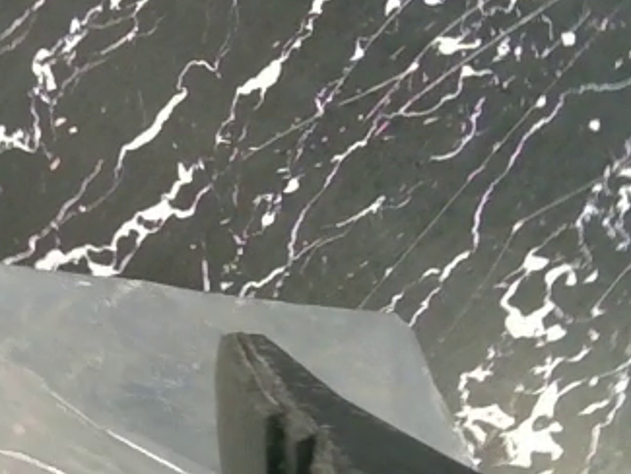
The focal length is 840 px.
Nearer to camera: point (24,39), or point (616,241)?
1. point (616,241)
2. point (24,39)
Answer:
1.
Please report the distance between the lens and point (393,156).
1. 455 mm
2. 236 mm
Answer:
1.
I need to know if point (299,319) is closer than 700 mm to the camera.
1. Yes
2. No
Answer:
1.
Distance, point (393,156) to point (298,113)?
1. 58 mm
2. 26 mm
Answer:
1.
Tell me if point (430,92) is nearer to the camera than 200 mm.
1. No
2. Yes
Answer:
1.
